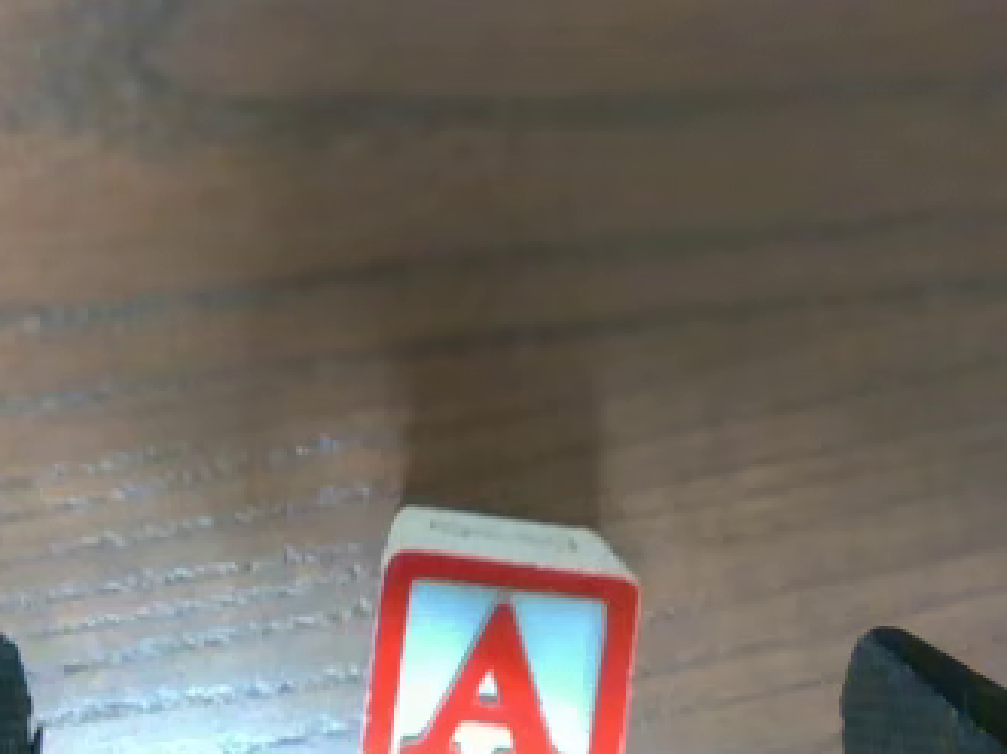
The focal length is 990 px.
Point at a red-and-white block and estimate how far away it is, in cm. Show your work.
Pixel: (508, 618)
Opposite edges: (375, 653), (630, 686)
Size in pixels = √((630 − 375)² + (686 − 653)²) = 257 px
True size ≈ 2.8 cm
Distance = focal length × true size ÷ size in pixels = 990 × 2.8 ÷ 257 = 10.8 cm
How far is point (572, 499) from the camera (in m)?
0.142
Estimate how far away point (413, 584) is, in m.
0.108
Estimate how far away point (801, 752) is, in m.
0.142
